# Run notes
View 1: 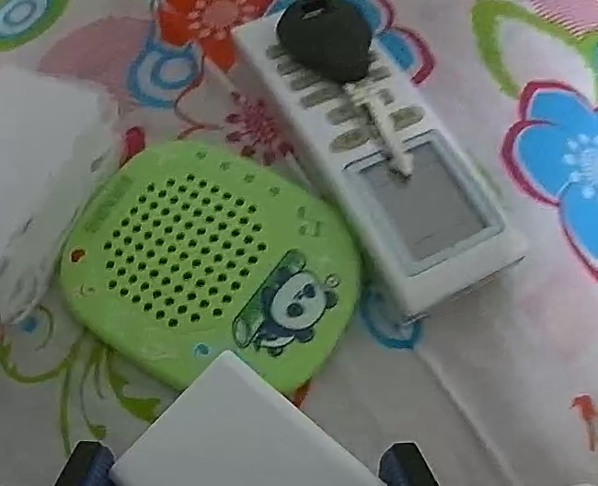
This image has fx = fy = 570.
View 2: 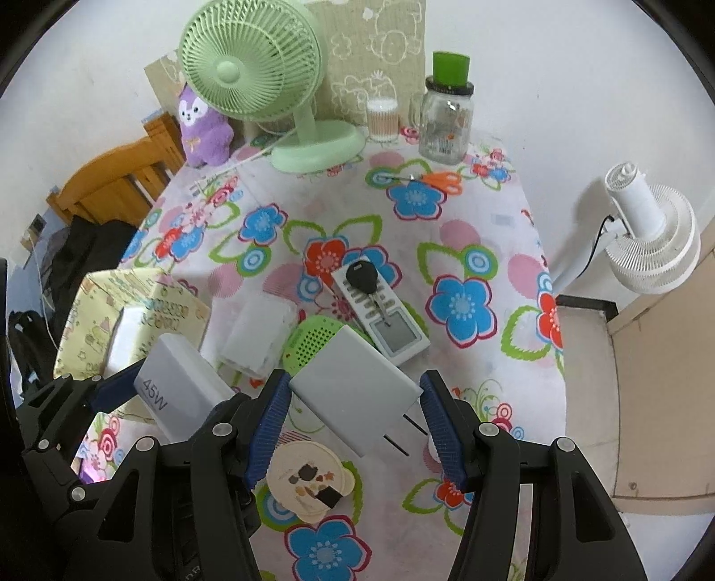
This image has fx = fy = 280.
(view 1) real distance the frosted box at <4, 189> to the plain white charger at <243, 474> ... 0.12 m
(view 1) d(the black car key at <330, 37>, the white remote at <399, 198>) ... 0.06 m
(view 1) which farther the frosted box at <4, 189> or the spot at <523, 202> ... the spot at <523, 202>
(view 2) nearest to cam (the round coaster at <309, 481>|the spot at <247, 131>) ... the round coaster at <309, 481>
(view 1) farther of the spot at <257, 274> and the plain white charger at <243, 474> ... the spot at <257, 274>
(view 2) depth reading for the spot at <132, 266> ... 0.38 m
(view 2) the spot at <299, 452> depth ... 0.22 m
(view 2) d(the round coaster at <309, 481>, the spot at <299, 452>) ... 0.03 m
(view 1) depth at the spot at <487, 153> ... 0.20 m
